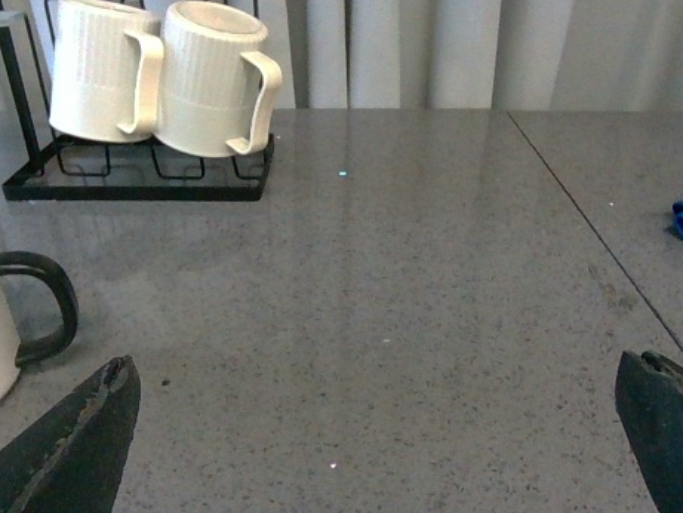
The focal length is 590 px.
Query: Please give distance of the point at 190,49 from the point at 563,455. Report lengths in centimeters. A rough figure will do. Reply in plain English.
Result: Straight line: 34 cm.
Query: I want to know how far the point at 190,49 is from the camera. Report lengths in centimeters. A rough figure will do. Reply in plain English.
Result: Around 41 cm.
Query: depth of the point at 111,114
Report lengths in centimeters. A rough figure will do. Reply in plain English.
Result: 44 cm.
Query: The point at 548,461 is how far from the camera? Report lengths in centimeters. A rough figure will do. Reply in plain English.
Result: That's 28 cm.
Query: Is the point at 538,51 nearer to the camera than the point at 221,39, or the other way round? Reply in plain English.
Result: Closer: the point at 221,39
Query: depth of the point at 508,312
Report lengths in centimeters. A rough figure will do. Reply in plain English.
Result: It's 38 cm away.
